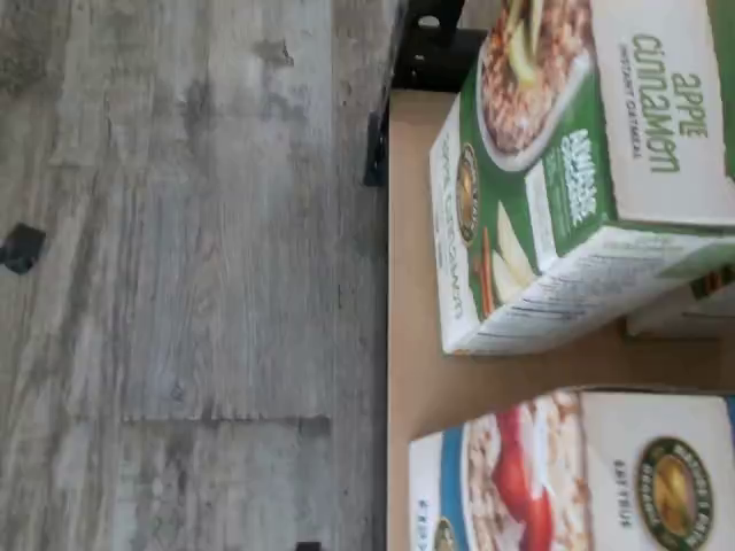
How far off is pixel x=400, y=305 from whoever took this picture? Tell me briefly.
Relative to the camera, pixel x=400, y=305 sits at a depth of 400mm.
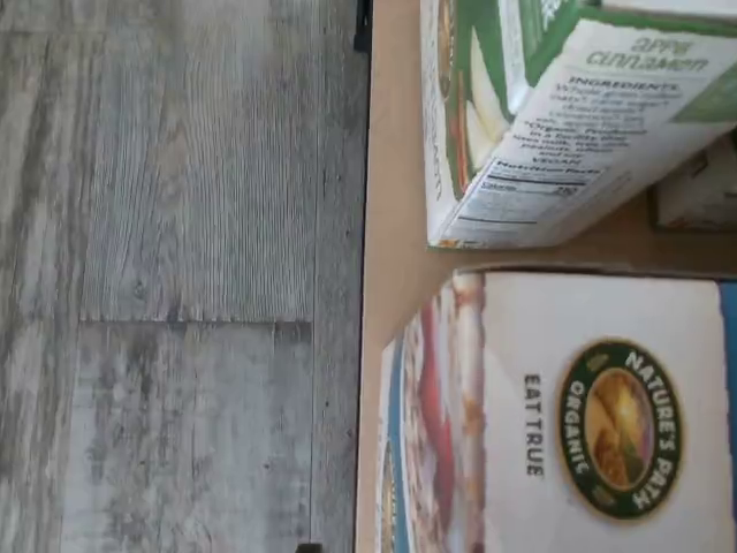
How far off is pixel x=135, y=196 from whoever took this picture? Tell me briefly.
Relative to the camera, pixel x=135, y=196 sits at a depth of 410mm.
